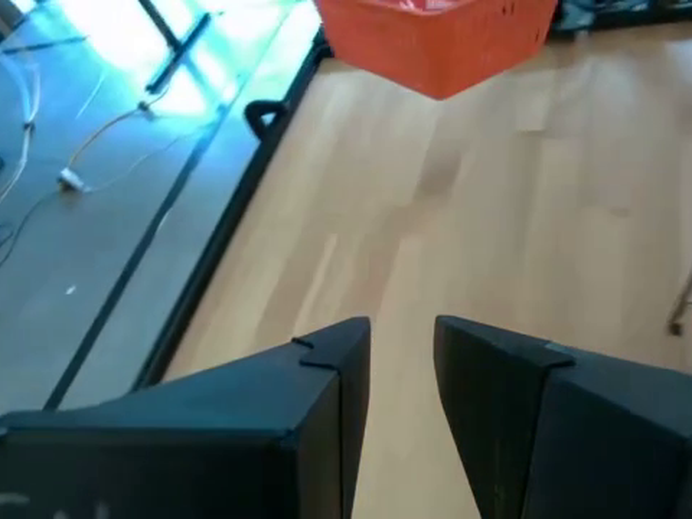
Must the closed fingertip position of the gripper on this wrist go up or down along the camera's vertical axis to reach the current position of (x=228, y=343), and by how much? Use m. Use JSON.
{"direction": "down", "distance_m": 0.079}

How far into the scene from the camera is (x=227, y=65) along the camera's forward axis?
104.37 inches

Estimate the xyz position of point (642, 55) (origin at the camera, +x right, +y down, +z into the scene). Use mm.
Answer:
(374, -258, 577)

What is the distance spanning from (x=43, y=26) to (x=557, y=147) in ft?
14.67

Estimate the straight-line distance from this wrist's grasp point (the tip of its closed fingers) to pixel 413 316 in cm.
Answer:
38.3

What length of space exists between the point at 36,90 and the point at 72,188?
1341 mm

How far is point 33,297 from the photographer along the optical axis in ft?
6.70

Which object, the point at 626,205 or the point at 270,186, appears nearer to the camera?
the point at 626,205

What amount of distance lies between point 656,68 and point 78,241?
2.28 m

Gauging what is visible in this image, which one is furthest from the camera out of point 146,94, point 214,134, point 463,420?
point 146,94

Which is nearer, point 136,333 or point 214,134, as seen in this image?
point 136,333

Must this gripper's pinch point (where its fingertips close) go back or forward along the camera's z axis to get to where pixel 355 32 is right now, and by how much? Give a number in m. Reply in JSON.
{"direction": "forward", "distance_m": 0.222}

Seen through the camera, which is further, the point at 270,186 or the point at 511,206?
the point at 270,186

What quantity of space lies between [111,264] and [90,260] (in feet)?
0.47

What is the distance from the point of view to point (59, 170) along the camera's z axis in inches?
101.00

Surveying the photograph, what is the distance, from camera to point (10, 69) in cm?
353.2

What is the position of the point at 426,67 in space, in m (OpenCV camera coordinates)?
(0.049, -0.118, 0.285)

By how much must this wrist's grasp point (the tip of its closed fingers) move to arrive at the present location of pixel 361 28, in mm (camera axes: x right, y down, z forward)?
(-2, -178, 210)

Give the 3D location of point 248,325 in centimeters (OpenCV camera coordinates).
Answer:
(-11.5, 7.8, 55.5)

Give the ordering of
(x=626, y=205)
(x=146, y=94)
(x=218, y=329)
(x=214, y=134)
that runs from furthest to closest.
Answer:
(x=146, y=94) → (x=214, y=134) → (x=218, y=329) → (x=626, y=205)

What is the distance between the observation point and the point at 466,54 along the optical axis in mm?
277

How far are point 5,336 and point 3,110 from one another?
2.00m

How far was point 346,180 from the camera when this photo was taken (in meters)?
0.64

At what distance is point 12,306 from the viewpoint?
206.0 centimetres

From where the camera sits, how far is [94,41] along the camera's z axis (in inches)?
132.66

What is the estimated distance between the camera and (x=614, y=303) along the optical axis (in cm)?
42.2

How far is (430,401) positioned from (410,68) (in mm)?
289
